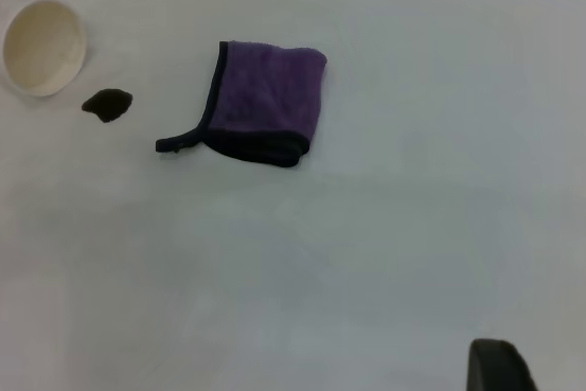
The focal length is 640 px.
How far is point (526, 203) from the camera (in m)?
0.54
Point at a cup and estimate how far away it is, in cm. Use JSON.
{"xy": [43, 47], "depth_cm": 61.7}
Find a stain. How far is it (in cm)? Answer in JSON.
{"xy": [107, 106], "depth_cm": 59.8}
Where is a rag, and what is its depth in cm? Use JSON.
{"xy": [264, 103], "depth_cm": 58.2}
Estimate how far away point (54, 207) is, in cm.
54.4
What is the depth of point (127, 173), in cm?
56.0
